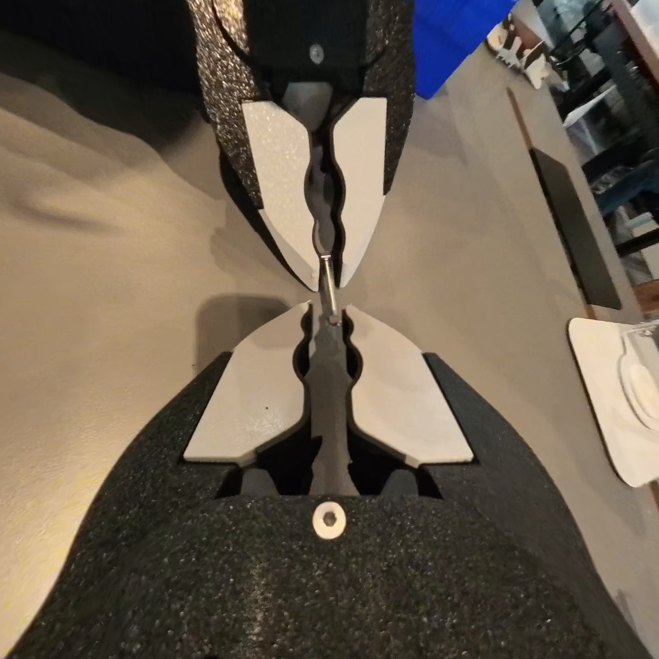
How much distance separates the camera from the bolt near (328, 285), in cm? 15.9 centimetres
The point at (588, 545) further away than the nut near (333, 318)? yep
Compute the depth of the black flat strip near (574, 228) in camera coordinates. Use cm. 39.5 centimetres
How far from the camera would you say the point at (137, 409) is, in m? 0.118 metres
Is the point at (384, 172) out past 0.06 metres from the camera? yep
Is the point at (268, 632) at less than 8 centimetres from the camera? yep
